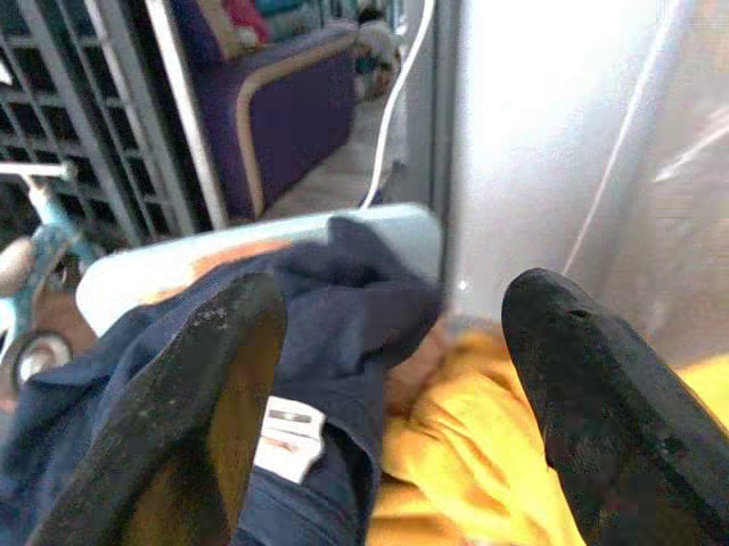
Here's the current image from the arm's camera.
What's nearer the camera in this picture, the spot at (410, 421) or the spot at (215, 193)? The spot at (410, 421)
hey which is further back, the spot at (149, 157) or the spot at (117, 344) The spot at (149, 157)
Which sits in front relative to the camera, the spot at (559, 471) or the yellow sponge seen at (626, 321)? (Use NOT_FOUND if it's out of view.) NOT_FOUND
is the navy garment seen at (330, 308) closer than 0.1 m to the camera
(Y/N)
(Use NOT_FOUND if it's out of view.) N
